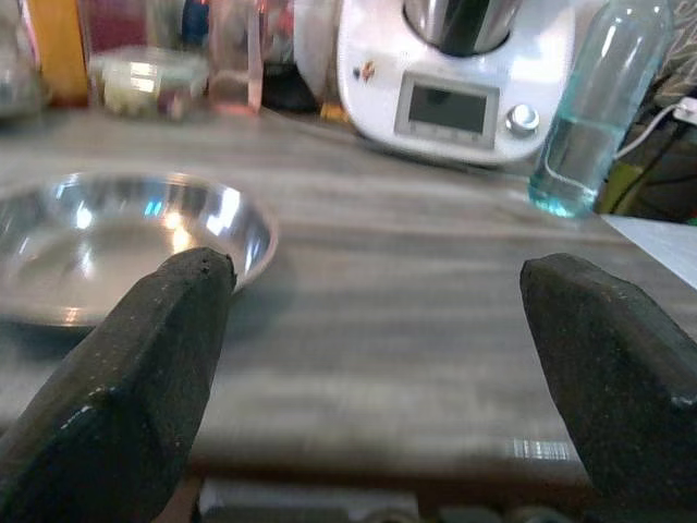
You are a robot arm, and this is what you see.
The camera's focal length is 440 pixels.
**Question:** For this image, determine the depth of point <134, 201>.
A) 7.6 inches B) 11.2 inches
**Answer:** B)

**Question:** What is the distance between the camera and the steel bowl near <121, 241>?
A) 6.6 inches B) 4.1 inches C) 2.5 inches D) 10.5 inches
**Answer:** D)

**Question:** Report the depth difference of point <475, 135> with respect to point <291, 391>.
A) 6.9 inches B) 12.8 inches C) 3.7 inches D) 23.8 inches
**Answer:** B)

